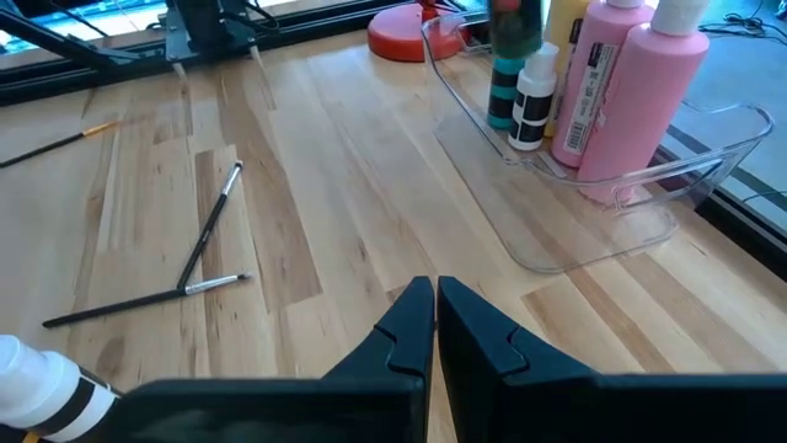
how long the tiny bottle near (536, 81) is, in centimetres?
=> About 10.3 centimetres
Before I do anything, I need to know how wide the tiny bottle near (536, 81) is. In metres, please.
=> About 0.032 metres
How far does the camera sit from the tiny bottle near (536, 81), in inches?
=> About 14.1 inches
